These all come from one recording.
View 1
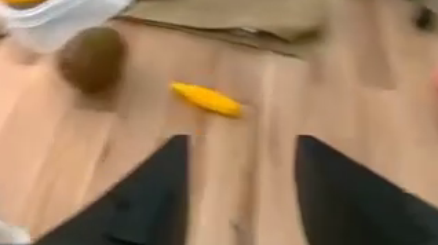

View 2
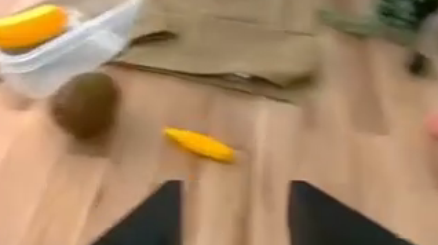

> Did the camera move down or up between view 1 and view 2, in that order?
up
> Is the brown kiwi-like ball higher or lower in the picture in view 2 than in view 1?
lower
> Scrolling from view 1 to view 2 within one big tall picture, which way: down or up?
up
